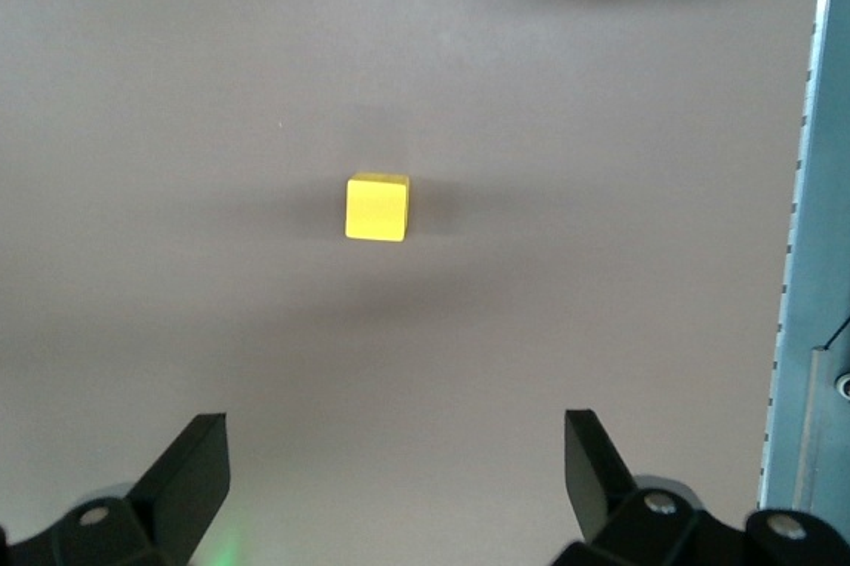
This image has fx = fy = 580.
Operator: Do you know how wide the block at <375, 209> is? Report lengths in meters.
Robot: 0.05 meters
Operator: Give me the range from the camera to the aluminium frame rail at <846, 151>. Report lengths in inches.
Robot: 20 inches
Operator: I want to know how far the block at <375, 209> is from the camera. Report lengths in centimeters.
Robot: 48 centimeters
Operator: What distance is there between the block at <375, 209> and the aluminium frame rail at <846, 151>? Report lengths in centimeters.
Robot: 42 centimeters
